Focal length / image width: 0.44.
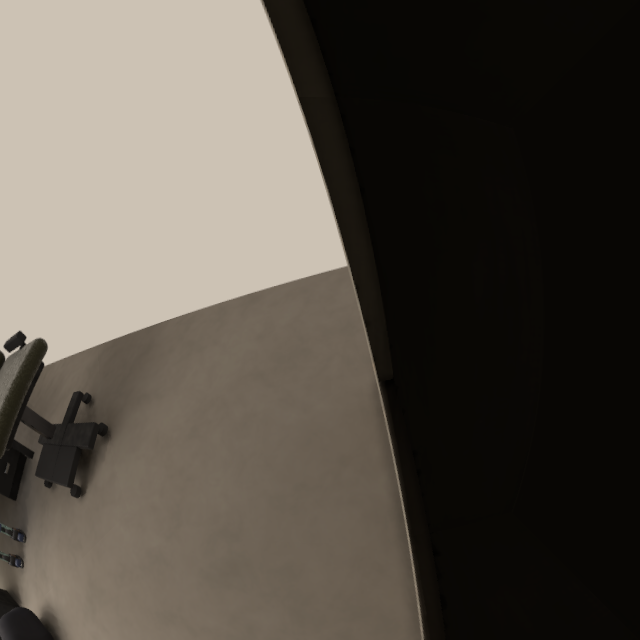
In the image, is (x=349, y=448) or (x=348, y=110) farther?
(x=349, y=448)

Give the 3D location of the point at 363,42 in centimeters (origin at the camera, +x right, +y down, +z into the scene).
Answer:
(3.1, -20.0, 13.3)

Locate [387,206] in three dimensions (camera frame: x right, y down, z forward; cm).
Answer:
(7.4, -12.4, 28.7)

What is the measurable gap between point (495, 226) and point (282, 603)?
940 millimetres

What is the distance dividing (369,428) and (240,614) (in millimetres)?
741

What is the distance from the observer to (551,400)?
73mm

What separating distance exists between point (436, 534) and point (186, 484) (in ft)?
2.784

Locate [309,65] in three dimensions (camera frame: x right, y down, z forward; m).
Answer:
(-0.016, -0.392, 0.313)

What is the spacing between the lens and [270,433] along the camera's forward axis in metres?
0.914

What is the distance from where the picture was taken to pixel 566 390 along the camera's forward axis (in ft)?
0.209

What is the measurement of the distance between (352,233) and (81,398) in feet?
5.644

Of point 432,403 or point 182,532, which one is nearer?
point 432,403

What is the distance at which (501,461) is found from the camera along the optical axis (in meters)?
0.121

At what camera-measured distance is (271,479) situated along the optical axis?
0.796 m

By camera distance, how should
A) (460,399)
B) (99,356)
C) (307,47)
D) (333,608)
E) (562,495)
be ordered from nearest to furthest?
(562,495) → (460,399) → (307,47) → (333,608) → (99,356)

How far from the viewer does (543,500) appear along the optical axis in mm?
75

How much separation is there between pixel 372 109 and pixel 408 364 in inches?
15.18

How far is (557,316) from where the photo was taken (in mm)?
65

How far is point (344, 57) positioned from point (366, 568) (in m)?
0.990

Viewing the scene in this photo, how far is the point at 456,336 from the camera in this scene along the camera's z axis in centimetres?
17.5

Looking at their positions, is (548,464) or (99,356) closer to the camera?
(548,464)

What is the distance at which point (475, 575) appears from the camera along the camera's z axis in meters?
0.163

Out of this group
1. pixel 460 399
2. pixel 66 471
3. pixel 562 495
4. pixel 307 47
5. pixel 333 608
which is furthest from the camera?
pixel 66 471
